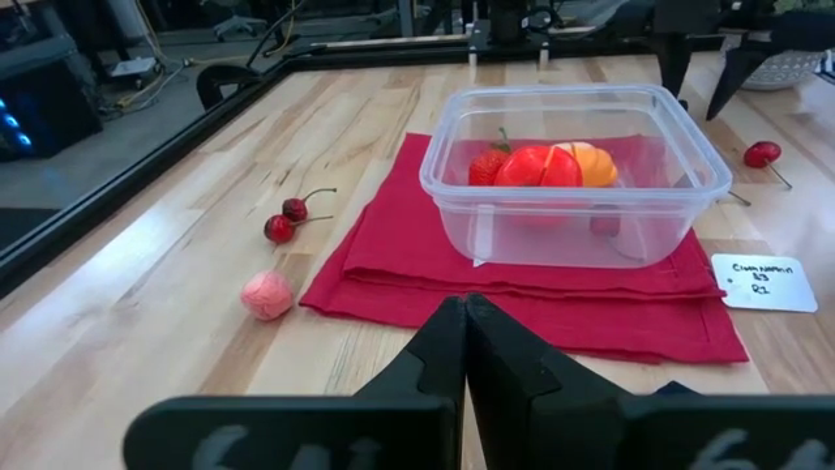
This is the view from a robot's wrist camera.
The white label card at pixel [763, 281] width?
55 mm.
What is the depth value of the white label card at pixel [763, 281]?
258 mm.
